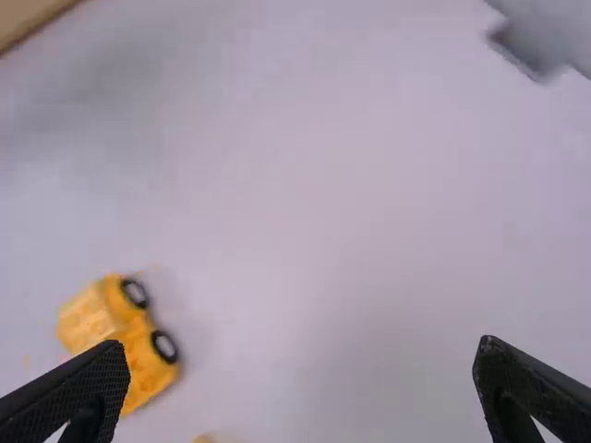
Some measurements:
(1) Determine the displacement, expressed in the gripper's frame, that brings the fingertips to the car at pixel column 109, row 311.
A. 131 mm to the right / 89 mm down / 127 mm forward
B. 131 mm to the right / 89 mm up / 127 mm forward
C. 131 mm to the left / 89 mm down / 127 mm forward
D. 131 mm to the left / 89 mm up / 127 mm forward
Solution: C. 131 mm to the left / 89 mm down / 127 mm forward
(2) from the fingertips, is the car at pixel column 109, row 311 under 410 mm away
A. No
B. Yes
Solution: B. Yes
